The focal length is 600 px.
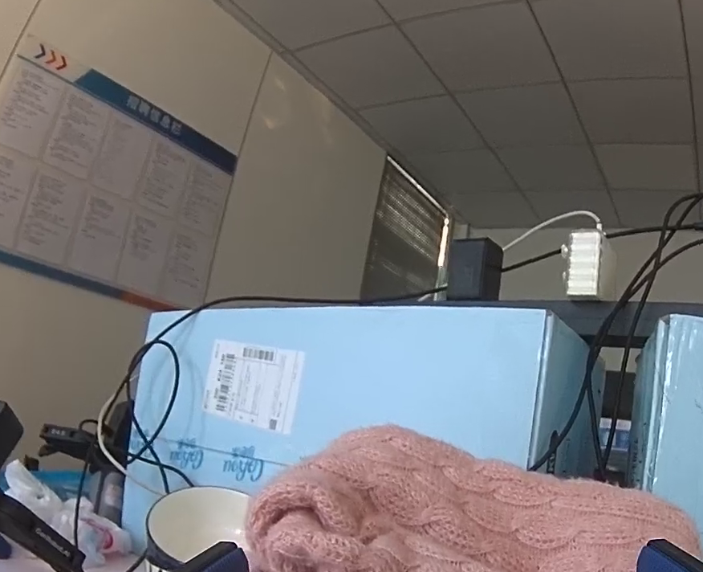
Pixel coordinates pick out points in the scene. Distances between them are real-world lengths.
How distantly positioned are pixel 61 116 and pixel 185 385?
5.903 feet

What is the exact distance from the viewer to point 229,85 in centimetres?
264.7

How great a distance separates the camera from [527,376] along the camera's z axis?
399 mm

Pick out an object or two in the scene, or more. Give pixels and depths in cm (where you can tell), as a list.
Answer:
- white bowl (194,524): 47.4 cm
- folded pink cable-knit sweater (468,561)

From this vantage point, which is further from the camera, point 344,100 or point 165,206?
point 344,100

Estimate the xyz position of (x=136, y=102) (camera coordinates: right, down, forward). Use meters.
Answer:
(-0.877, -0.762, 2.248)

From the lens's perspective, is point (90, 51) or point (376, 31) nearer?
point (90, 51)

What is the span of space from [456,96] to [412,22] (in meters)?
0.607

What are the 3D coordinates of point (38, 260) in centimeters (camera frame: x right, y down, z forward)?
(-111.7, -13.5, 193.6)

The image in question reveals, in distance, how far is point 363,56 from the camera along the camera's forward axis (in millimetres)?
2807

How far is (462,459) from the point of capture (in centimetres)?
28.7

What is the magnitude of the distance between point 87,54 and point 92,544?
2047 mm

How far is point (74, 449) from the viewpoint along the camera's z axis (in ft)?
2.286

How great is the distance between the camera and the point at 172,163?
2412 mm

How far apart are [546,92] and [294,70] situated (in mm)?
1264

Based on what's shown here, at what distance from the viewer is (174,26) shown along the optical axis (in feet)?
7.742

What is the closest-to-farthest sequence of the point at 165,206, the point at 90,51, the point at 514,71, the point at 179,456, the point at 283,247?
the point at 179,456, the point at 90,51, the point at 165,206, the point at 514,71, the point at 283,247

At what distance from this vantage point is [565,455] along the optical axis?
39.6cm
